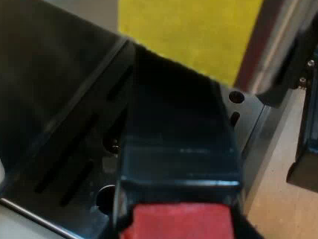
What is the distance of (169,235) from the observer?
85 mm

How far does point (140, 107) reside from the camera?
106 mm

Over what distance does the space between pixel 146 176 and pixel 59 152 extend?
0.622 ft

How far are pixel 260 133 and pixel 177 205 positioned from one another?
221 mm

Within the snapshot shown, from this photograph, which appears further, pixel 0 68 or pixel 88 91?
pixel 88 91

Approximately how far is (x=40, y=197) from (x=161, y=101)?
162 millimetres

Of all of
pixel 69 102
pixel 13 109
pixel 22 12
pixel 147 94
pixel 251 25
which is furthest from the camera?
pixel 69 102

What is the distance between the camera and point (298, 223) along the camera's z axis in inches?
12.72

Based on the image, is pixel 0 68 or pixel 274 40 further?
pixel 0 68

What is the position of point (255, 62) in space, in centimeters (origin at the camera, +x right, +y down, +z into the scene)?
(1.7, -1.0, 8.0)

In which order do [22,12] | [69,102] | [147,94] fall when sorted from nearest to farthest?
[147,94], [22,12], [69,102]

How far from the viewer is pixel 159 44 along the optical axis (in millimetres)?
89

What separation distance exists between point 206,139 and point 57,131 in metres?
0.20

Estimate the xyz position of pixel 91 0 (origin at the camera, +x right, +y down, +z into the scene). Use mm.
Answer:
(-13, -23, 90)

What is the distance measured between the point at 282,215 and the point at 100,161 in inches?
5.67

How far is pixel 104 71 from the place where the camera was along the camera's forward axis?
31.5cm

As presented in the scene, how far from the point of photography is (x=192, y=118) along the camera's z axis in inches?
4.10

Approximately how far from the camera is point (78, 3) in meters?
0.09

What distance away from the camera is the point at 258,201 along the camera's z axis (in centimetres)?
33.0

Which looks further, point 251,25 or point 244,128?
point 244,128

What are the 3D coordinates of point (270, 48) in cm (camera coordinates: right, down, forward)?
(1.9, -1.2, 7.7)

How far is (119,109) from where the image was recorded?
0.29m
